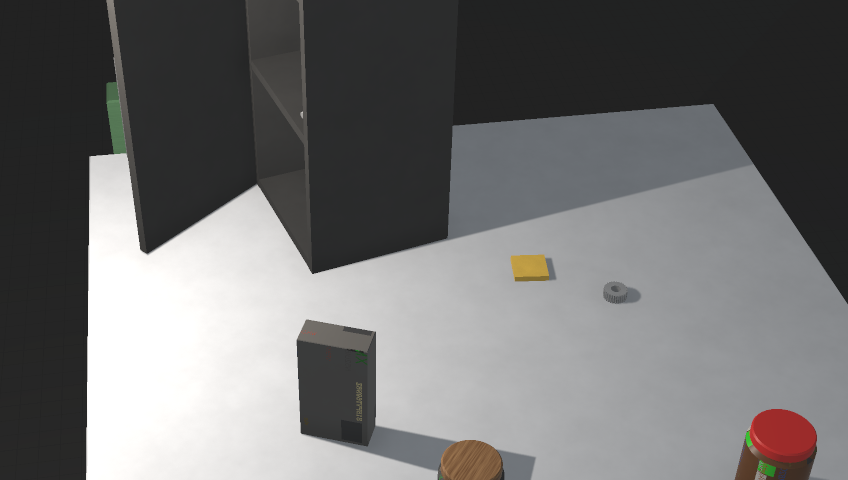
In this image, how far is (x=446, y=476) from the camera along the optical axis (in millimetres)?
1463

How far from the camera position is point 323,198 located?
185.4cm

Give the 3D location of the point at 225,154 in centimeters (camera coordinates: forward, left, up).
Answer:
(200.3, 29.9, 12.9)

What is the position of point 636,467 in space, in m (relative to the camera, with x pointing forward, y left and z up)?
(1.647, -0.263, -0.282)

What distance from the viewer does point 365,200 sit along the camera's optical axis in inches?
74.38

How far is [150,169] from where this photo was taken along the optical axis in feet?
6.174

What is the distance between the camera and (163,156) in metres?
1.893

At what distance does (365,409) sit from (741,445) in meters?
0.479

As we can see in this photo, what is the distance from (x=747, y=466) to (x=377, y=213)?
25.35 inches

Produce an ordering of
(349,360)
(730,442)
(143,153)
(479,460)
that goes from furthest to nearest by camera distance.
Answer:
(143,153) > (730,442) > (349,360) > (479,460)

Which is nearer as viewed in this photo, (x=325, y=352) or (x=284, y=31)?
(x=325, y=352)

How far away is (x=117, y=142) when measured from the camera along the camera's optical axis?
9.307 feet

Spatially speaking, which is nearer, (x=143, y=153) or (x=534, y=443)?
(x=534, y=443)

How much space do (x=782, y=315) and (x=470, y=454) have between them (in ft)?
2.027

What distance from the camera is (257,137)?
6.680ft

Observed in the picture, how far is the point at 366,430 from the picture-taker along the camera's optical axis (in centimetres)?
164.5

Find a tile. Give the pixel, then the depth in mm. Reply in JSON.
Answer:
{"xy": [529, 268], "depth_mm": 1936}

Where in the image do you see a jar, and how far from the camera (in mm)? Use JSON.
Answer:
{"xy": [778, 447], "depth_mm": 1528}

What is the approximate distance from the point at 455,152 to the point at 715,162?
42.6 centimetres
